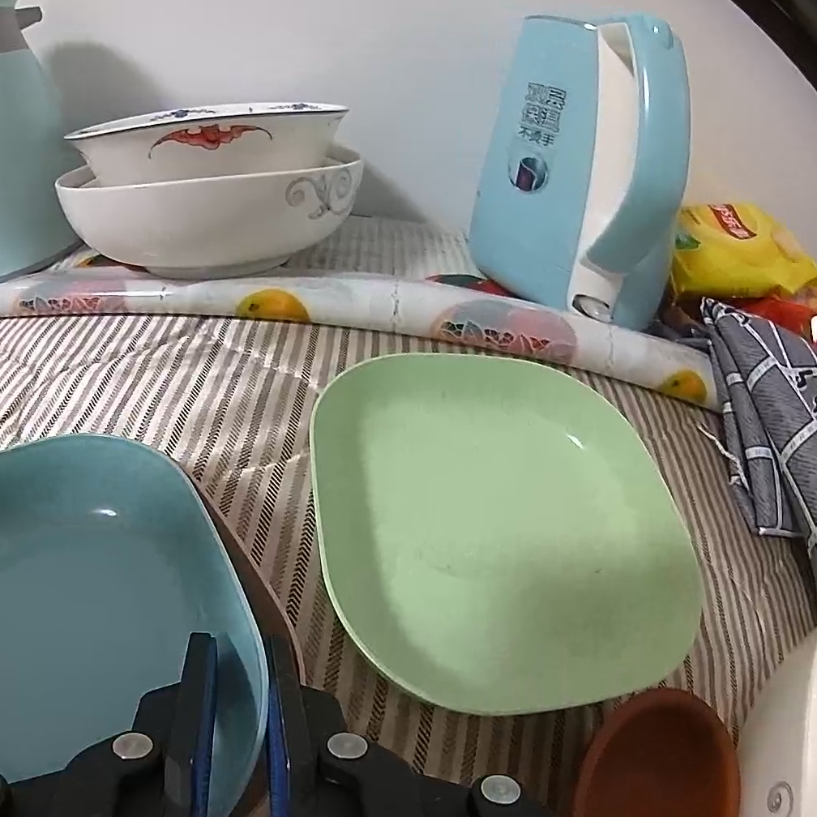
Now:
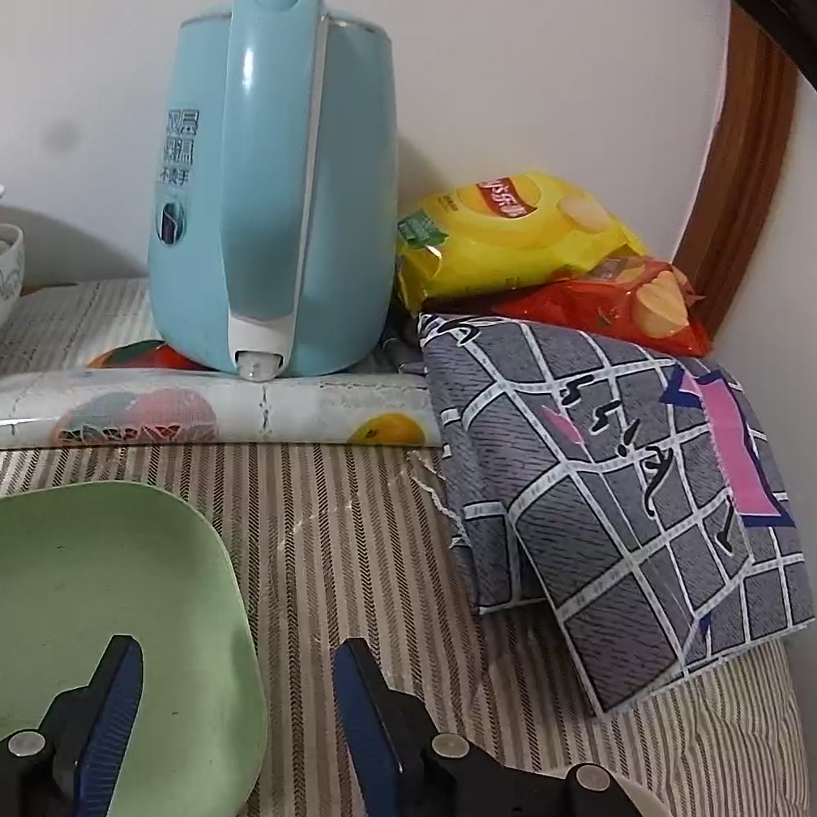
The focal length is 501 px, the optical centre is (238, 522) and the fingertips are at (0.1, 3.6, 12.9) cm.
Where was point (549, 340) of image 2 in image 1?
[784, 338]
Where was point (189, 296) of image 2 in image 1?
[532, 239]
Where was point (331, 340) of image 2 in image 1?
[634, 305]
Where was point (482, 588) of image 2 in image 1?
[760, 513]
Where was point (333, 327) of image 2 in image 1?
[636, 295]
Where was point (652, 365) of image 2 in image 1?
out of view
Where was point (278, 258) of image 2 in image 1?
[653, 227]
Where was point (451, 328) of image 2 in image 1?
[732, 312]
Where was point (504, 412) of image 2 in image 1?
[777, 378]
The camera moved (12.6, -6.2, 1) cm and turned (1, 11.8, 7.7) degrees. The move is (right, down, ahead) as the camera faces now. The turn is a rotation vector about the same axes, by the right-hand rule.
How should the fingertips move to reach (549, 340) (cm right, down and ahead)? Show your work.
Same point in image 1: (784, 338)
Lens distortion: too large to triangulate
Depth ≈ 19.2 cm
Right of the camera ≈ 14.7 cm
Down from the camera ≈ -8.6 cm
From the fingertips = (right, down, depth) - fingertips = (14.7, -8.6, 19.2) - (0.1, 3.6, 12.9) = (14.6, -12.2, 6.3) cm
If I closed now, would that point be between the fingertips? no
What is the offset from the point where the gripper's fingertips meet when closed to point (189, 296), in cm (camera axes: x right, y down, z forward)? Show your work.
Same point in image 1: (532, 239)
Lens distortion: too large to triangulate
Depth ≈ 23.7 cm
Right of the camera ≈ -2.5 cm
Down from the camera ≈ -11.6 cm
From the fingertips = (right, down, depth) - fingertips = (-2.5, -11.6, 23.7) - (0.1, 3.6, 12.9) = (-2.6, -15.2, 10.8) cm
If I closed now, would that point be between the fingertips? no
